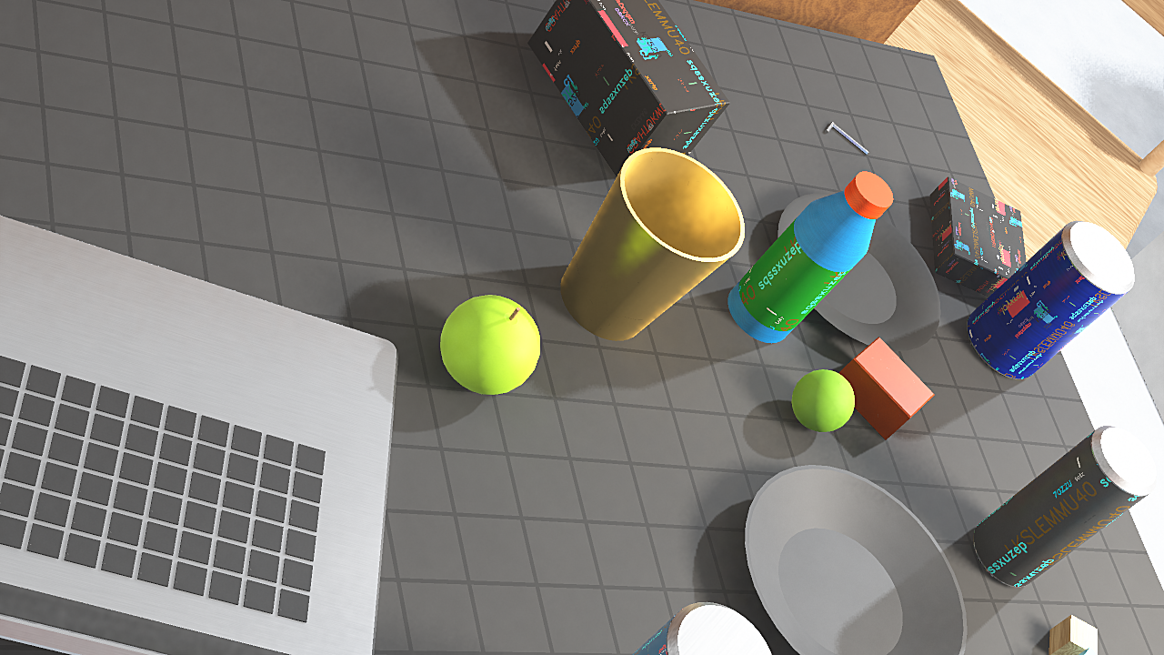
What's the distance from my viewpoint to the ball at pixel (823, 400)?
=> 1.24 metres
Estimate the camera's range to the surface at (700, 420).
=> 1.23 metres
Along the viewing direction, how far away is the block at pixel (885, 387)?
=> 1.29 metres
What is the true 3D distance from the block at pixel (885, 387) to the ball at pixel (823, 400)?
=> 0.07 metres
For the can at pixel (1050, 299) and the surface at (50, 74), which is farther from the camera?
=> the can at pixel (1050, 299)
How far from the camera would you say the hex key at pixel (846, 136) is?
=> 1.50 metres
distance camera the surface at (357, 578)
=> 1.01 metres
